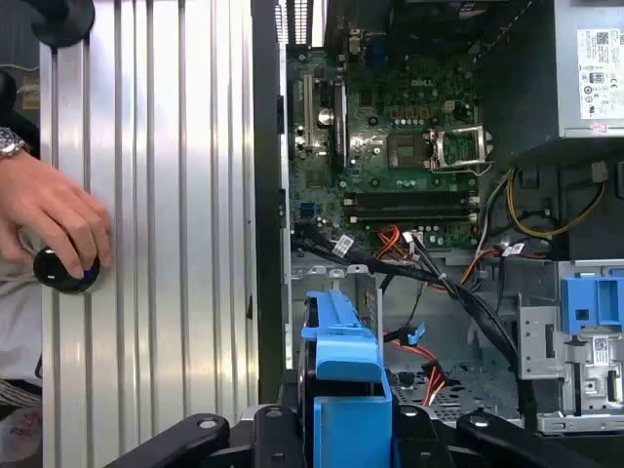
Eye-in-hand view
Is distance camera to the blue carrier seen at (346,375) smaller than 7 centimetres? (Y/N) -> N
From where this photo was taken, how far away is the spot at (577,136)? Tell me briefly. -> About 32.9 centimetres from the camera.
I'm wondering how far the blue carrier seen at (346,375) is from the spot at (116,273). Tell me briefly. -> Best guess: 44.7 centimetres.
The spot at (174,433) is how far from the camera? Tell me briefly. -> The camera is 10.1 centimetres from the spot at (174,433).
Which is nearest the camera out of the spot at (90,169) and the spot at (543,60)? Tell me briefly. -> Going with the spot at (543,60).
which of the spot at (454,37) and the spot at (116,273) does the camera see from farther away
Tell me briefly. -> The spot at (116,273), it's more distant.
